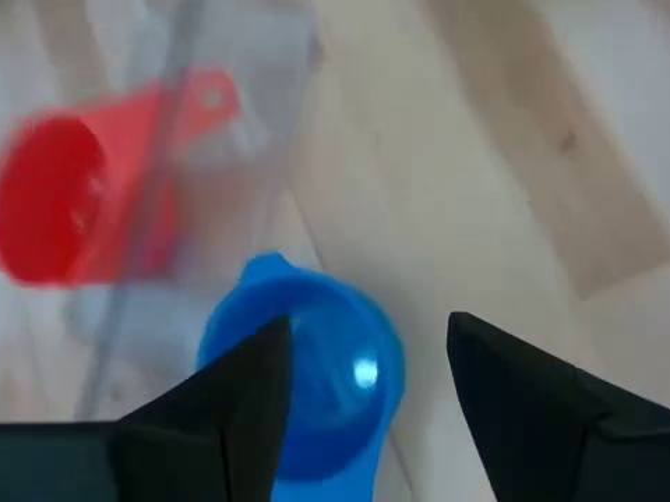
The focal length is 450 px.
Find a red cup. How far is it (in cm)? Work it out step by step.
Location: (76, 155)
Endpoints: (12, 278), (155, 83)
Span in pixels = √((155 - 12)² + (278 - 83)²) = 242 px
Real span ≈ 11.6 cm
Distance = focal length × real span / span in pixels = 450 × 11.6 / 242 = 21.6 cm
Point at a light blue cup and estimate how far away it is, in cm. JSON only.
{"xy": [348, 350], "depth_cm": 19.8}
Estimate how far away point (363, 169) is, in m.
0.219
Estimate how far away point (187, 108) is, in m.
0.197
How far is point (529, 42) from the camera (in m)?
0.197
